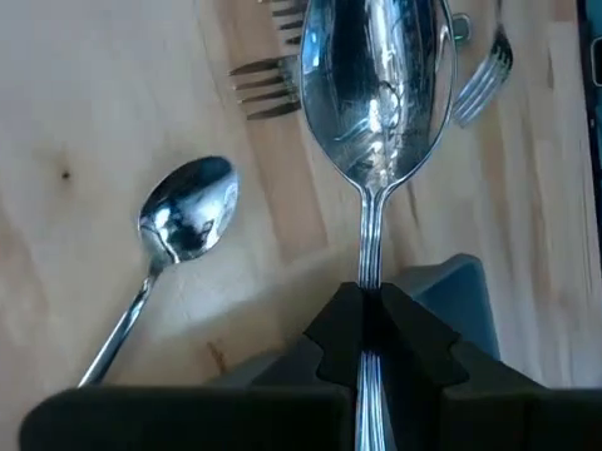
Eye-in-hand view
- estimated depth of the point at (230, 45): 7.8 in
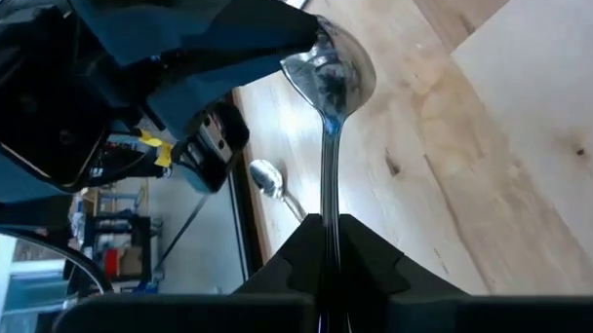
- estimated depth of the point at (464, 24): 7.4 in
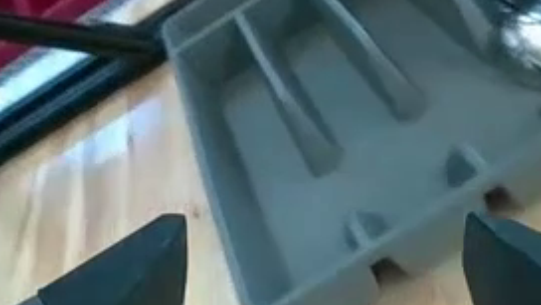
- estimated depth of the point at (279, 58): 18.9 in
